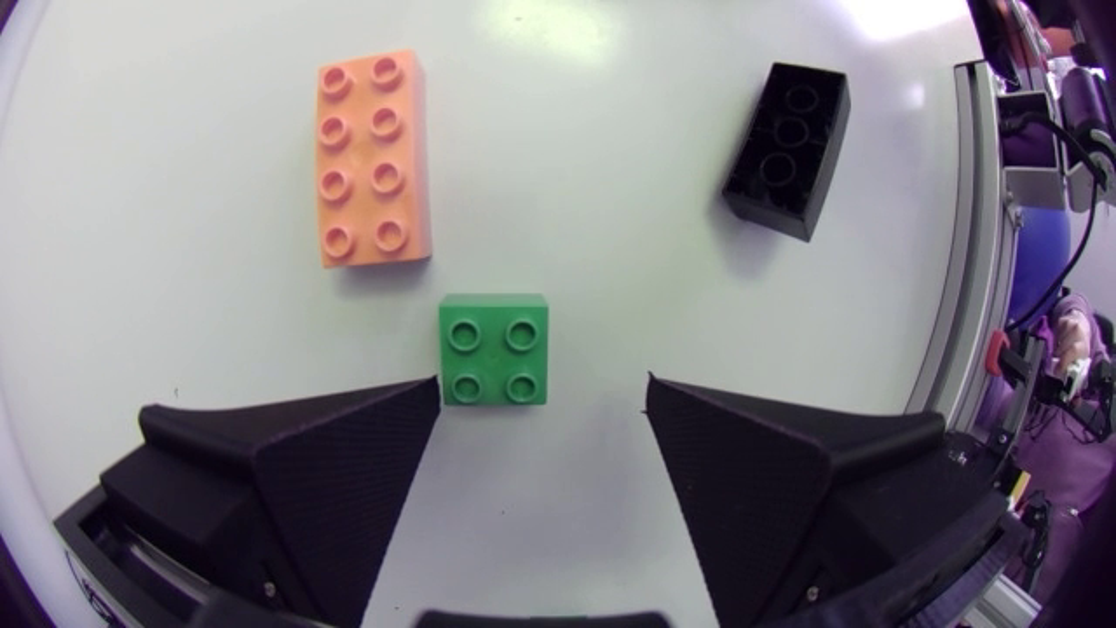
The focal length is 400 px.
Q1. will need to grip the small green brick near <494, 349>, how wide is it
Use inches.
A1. Looks like 1.2 in.

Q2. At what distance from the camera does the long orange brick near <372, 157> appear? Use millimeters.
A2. It's 101 mm away.

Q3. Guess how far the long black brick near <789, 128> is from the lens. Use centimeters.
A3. 11.0 cm from the camera.

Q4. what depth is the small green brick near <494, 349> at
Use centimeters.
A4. 11.2 cm or so.

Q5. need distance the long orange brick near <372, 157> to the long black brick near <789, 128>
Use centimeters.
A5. Approximately 13.5 cm.

